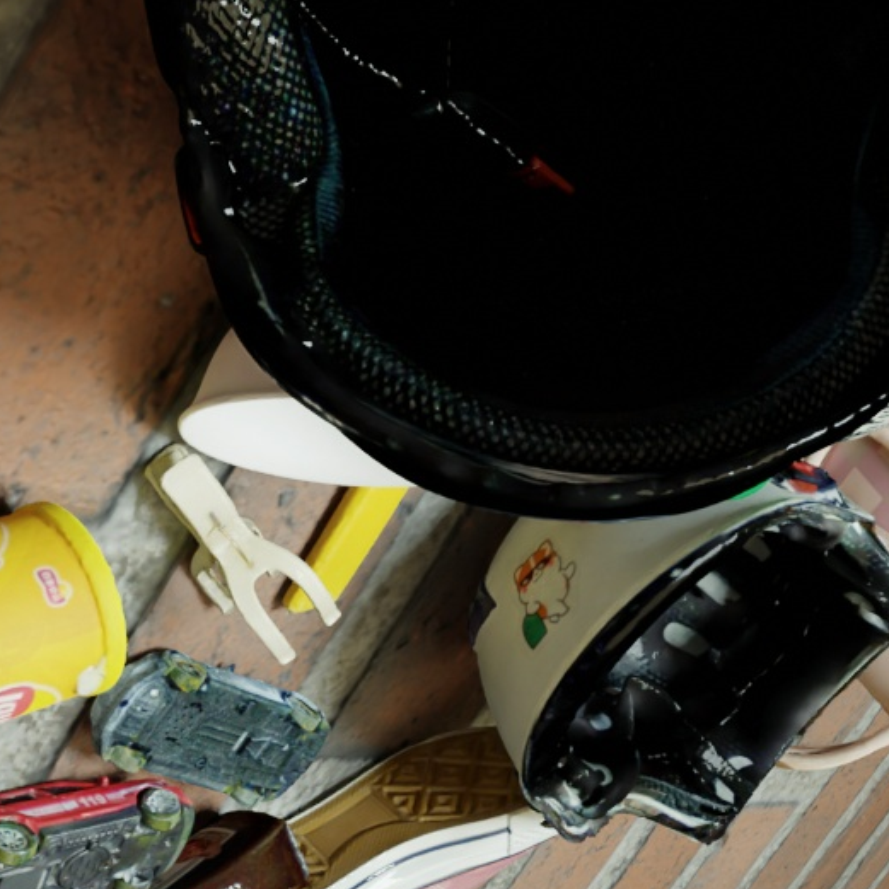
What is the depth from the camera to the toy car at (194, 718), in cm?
70.2
